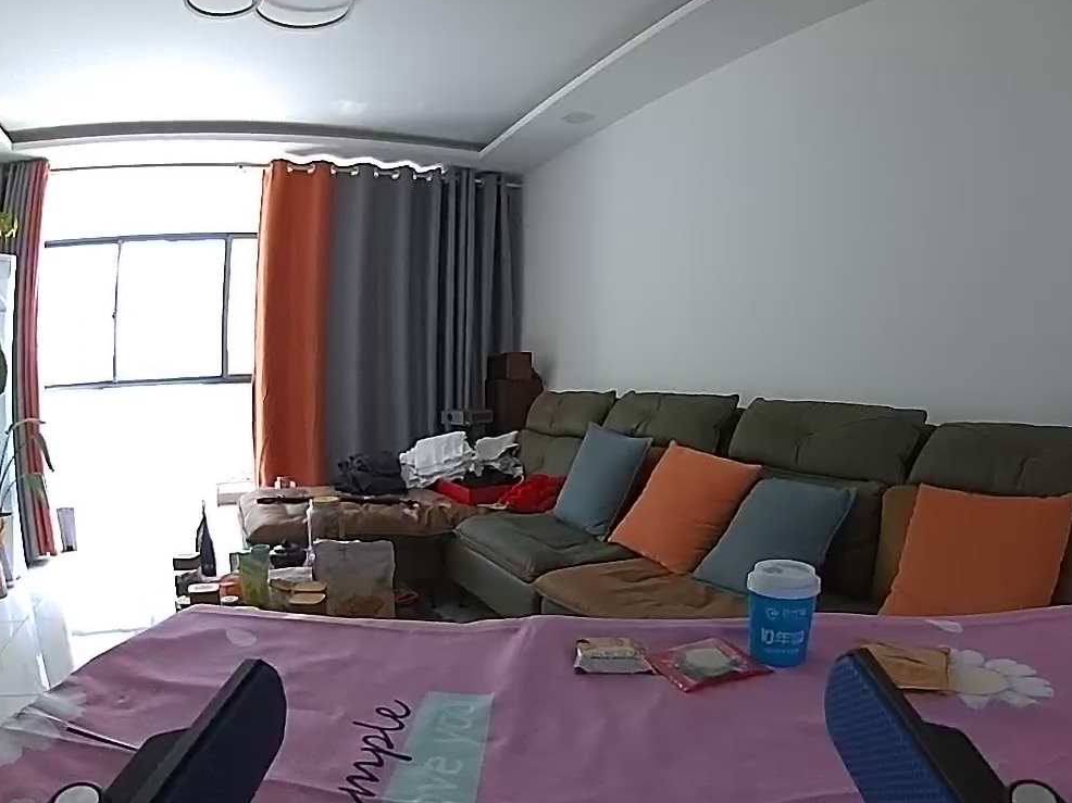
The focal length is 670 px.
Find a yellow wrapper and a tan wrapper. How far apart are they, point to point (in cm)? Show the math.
Yellow wrapper: at (911, 664), depth ≈ 43.9 cm
Tan wrapper: at (609, 653), depth ≈ 49.3 cm
Difference in the image plane ≈ 22.9 cm
Depth difference = 49.3 − 43.9 = 5.4 cm
Distance = √(difference in the image plane² + depth difference²) = √(22.9² + 5.4²) = 23.5 cm
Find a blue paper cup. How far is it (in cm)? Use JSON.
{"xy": [781, 613], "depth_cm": 48.1}
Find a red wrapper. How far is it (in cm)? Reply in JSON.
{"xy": [705, 664], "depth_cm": 47.9}
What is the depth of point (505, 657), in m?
0.502
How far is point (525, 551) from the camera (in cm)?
213.6
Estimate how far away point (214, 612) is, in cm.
55.5
